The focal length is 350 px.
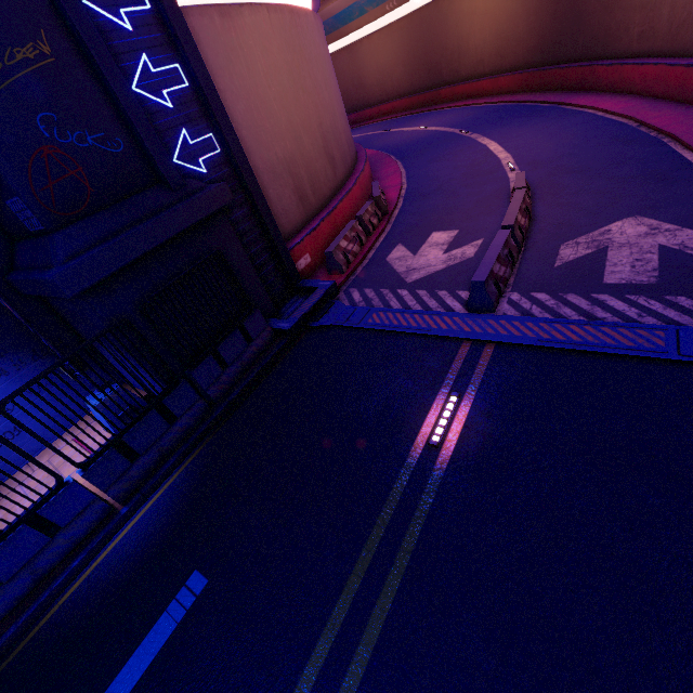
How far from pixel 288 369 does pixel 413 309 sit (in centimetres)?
362

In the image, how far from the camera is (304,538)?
5.36 meters

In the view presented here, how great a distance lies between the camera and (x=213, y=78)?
9453 millimetres

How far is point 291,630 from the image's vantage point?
4.49m

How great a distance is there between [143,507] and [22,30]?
347 inches

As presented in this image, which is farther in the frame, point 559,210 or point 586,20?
point 586,20

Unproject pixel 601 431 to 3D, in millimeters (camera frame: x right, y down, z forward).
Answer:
(3806, 1269, 5172)

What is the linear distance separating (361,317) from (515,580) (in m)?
6.64

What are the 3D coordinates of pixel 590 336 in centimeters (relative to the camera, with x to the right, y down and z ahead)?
(458, -19, 650)

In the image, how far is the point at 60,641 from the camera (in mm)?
5348

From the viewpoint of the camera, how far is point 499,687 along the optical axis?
139 inches

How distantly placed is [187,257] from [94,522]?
5.86 meters

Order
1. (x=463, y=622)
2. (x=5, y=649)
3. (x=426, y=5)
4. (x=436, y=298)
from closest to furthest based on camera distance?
(x=463, y=622)
(x=5, y=649)
(x=436, y=298)
(x=426, y=5)

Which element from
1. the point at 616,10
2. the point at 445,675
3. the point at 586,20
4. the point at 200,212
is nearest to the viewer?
the point at 445,675

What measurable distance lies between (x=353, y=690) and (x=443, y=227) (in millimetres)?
12260

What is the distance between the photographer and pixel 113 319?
7227mm

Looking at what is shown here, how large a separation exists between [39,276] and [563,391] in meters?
9.71

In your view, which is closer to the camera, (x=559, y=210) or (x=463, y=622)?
(x=463, y=622)

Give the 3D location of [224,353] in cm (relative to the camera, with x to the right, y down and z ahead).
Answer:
(-302, 17, 859)

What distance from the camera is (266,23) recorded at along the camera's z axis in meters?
11.1

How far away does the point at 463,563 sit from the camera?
14.6 feet

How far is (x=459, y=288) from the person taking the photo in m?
9.20

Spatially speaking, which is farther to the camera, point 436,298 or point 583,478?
point 436,298
